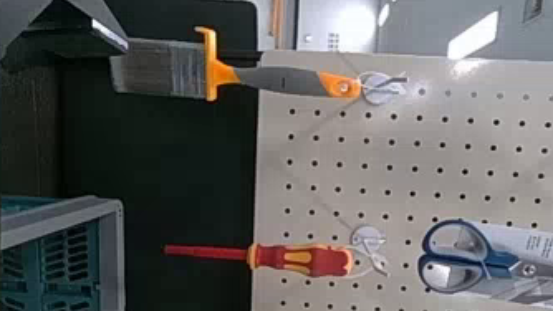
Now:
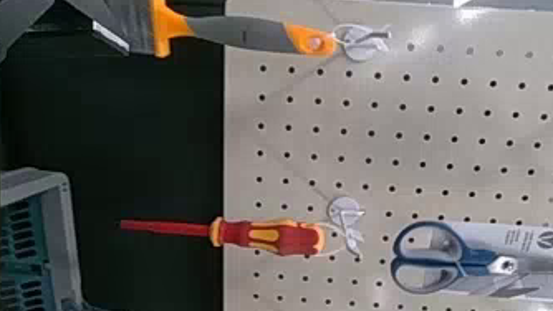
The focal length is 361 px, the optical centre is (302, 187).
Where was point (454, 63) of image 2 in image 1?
[460, 105]
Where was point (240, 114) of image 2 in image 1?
[271, 152]
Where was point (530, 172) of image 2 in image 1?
[537, 201]
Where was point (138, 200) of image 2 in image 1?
[173, 232]
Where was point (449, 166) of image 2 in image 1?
[462, 196]
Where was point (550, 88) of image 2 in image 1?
[547, 125]
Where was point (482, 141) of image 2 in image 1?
[490, 173]
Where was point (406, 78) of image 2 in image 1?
[419, 118]
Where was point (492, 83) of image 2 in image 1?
[495, 122]
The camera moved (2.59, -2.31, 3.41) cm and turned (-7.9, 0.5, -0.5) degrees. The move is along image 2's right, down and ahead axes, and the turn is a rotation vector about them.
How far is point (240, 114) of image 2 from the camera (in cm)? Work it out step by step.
Same point in image 1: (271, 152)
Lens distortion: small
Without the rotation = (271, 152) rotated by (7.9, -0.5, 0.5) degrees = (268, 100)
Parallax in x = 268 - 240 = 28 px
Pixels from centre = 268 - 302 = -34 px
Depth = (focal length · move right - pixels from centre · move ahead) / parallax = (361 · 2.59 - (-34) · 3.41) / 28 = (934.99 - (-115.94)) / 28 = 1050.93 / 28 = 37.5 cm
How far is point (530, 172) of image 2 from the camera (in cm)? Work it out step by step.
Same point in image 1: (537, 201)
Lens distortion: small
Without the rotation = (537, 201) rotated by (7.9, -0.5, 0.5) degrees = (533, 153)
Parallax in y = 153 - 172 = -19 px
Pixels from centre = 153 - 187 = -34 px
Depth = (focal length · move down - pixels from centre · move ahead) / parallax = (361 · (-2.31) - (-34) · 3.41) / (-19) = (-833.91 - (-115.94)) / (-19) = -717.97 / (-19) = 37.8 cm
